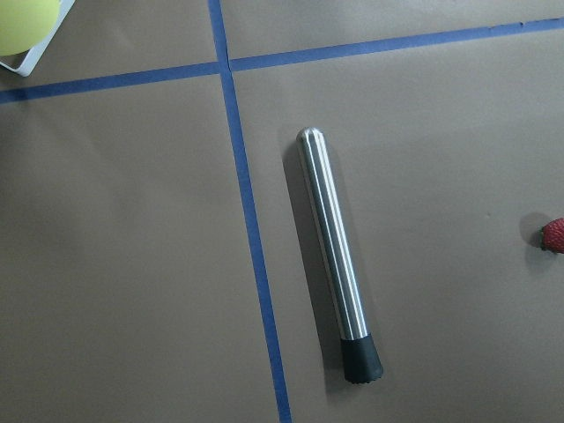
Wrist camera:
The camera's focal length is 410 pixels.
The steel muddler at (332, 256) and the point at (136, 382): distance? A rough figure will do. The Euclidean distance from the steel muddler at (332, 256) to the point at (136, 382) measures 7in.
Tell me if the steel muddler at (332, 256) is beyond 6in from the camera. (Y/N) Y
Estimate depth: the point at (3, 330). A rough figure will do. The point at (3, 330) lies at roughly 12in from the camera.
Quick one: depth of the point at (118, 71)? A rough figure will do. In this image, the depth of the point at (118, 71) is roughly 13in.
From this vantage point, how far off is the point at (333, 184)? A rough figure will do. Looking through the camera, the point at (333, 184) is about 13in away.
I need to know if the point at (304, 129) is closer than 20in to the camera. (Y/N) Y
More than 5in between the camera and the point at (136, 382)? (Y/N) Y
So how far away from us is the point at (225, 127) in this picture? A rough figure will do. The point at (225, 127) lies at roughly 13in from the camera.
